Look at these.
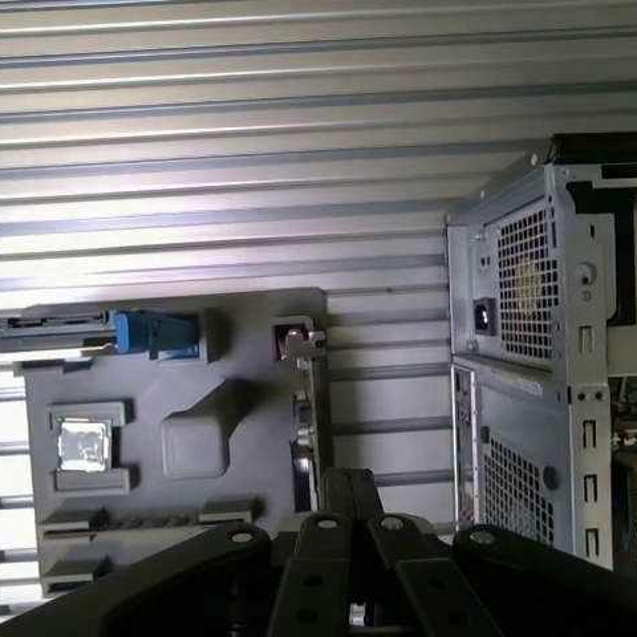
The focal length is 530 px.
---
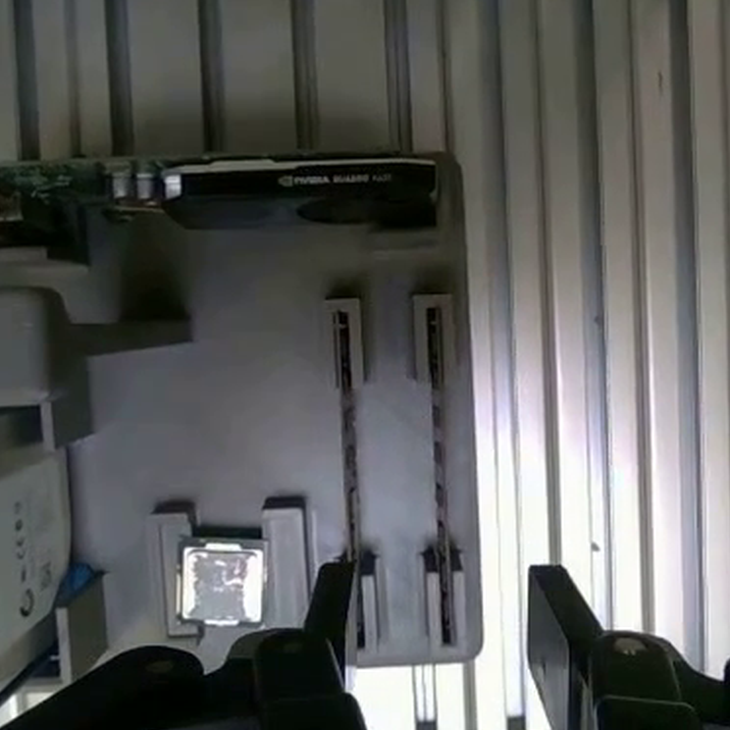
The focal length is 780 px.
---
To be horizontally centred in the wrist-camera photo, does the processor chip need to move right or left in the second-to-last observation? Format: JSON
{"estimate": "right"}

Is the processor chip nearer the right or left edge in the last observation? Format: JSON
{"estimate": "left"}

